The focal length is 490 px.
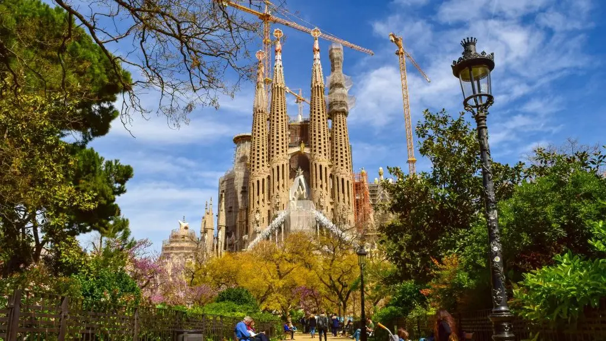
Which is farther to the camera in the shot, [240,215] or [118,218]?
[240,215]

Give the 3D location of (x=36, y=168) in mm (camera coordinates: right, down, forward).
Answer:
(-6490, -50, 11828)

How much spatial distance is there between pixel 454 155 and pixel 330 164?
49.7 m

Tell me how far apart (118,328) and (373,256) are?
28525mm

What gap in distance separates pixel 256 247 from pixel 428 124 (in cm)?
3164

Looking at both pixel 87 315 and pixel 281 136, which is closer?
pixel 87 315

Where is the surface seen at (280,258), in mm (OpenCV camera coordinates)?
(-1651, 6370, 35219)

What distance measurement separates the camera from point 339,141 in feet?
214

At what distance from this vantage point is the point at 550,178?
10.2 metres

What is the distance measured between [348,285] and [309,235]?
13665 millimetres

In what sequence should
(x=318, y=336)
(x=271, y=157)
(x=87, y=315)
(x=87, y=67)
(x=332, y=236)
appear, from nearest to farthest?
(x=87, y=315), (x=87, y=67), (x=318, y=336), (x=332, y=236), (x=271, y=157)

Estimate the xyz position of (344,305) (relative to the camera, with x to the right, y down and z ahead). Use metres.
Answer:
(2.43, 7.97, 28.75)

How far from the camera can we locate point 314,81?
222 feet

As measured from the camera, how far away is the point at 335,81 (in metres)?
68.9

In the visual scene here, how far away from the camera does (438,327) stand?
6.37m

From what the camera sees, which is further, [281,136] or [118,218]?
[281,136]

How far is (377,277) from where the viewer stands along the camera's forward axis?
956 inches

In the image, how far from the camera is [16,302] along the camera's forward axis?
454cm

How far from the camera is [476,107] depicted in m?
6.32

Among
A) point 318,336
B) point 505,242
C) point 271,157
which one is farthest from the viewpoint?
point 271,157

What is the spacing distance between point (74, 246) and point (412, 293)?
35.7 feet

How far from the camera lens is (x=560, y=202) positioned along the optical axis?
9375 mm

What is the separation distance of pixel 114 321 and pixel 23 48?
6888mm
